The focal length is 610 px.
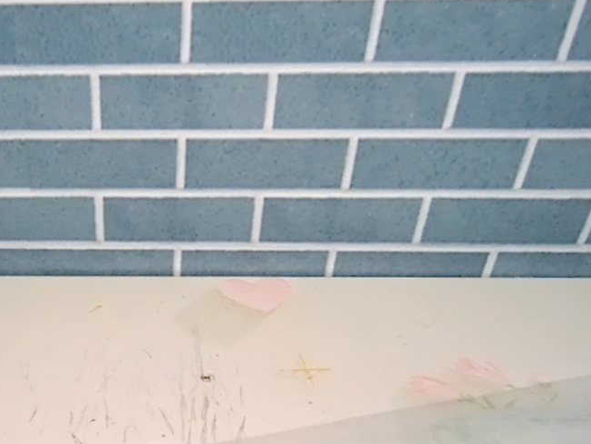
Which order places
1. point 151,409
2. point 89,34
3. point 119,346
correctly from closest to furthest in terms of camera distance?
point 151,409 → point 119,346 → point 89,34

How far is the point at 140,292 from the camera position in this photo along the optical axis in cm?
41.6

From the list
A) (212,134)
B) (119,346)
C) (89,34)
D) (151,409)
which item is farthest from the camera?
(212,134)

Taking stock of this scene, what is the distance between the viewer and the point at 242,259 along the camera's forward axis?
0.498m

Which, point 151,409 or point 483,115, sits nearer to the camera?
point 151,409

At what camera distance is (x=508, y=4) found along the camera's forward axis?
0.464 m

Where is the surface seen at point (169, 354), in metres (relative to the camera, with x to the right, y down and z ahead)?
(-0.077, 0.075, 0.360)

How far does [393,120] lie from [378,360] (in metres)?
0.172

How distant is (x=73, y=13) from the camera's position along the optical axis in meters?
0.415

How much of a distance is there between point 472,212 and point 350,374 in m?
0.188

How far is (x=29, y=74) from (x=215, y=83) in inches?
5.15

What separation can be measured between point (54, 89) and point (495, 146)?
31.1 cm

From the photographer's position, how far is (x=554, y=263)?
539 millimetres

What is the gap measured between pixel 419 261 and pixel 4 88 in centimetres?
33.6

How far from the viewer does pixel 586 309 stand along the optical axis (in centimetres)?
47.9

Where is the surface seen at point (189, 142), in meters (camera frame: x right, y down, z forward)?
(-0.081, -0.053, 0.460)

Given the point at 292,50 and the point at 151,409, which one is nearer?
the point at 151,409

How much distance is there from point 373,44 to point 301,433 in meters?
0.258

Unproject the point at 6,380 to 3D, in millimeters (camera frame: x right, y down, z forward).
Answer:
(-165, 83, 316)

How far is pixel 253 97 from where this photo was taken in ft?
1.504

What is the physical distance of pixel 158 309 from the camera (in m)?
0.401

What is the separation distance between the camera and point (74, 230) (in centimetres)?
46.4
